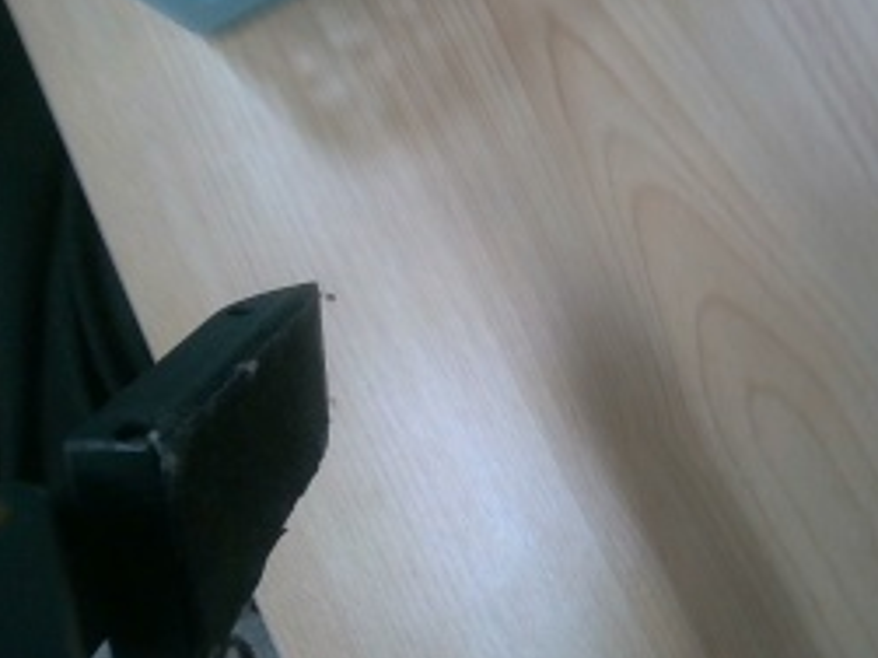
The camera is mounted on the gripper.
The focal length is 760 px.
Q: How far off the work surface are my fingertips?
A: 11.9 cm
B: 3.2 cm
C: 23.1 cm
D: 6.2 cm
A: D
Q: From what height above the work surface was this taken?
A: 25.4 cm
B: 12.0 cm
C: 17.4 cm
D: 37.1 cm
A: C
